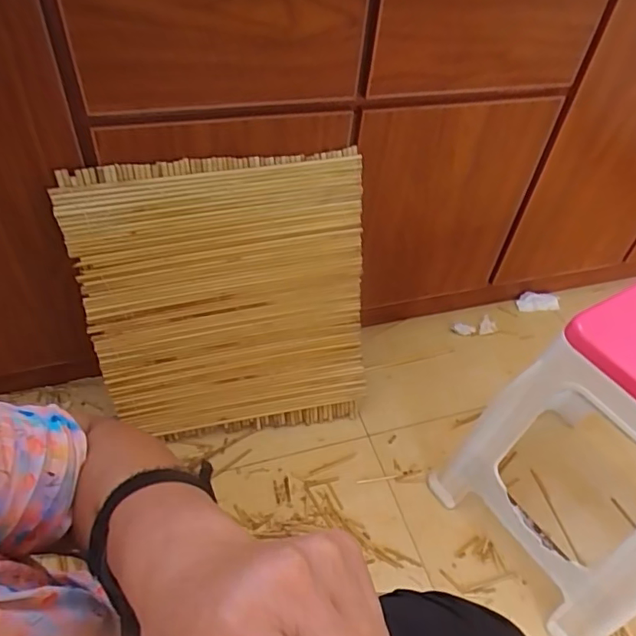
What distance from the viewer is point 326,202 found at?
87.6cm

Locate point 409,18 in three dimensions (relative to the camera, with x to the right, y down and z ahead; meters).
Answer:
(0.131, -0.430, 0.761)

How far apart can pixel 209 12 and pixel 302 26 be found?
0.425 feet

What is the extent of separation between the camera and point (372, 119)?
0.847 metres

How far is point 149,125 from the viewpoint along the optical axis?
0.734 meters

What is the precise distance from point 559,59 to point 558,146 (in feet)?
0.557

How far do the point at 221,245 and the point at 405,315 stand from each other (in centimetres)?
57.7

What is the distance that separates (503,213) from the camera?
1.041 m

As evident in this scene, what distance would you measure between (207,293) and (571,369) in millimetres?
558

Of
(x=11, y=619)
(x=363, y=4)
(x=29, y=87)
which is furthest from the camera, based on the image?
(x=363, y=4)

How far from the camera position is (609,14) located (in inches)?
33.34

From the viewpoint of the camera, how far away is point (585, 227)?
1.164 m

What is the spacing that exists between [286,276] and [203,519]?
0.680 metres

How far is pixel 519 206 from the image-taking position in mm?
1051

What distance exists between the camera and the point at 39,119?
664 mm

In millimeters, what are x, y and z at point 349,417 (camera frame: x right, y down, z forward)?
(64, 198, 1063)

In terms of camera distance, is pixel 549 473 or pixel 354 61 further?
pixel 549 473

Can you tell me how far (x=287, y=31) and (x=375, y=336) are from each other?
66.8 cm

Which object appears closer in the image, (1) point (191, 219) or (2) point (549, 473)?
(1) point (191, 219)

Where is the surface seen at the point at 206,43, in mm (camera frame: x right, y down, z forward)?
(-147, -361, 698)

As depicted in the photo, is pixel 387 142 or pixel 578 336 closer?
pixel 578 336

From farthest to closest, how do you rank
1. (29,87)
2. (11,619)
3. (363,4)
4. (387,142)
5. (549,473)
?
1. (549,473)
2. (387,142)
3. (363,4)
4. (29,87)
5. (11,619)

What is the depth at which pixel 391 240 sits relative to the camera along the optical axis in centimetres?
101.1
